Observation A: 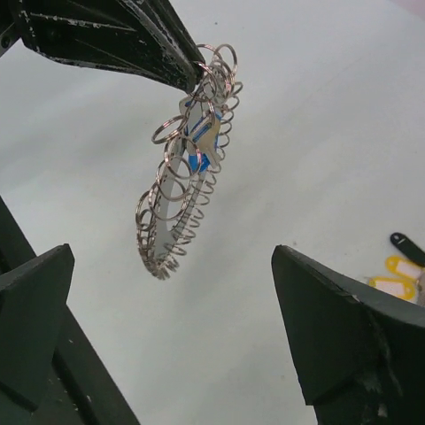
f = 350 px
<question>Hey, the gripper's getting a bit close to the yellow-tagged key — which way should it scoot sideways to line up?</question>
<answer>Right</answer>
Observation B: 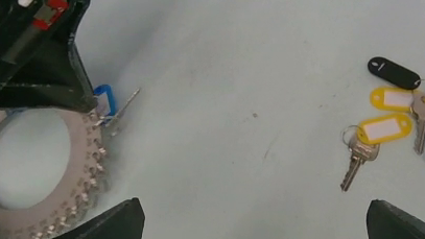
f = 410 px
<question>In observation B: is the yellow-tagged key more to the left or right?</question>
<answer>Right</answer>
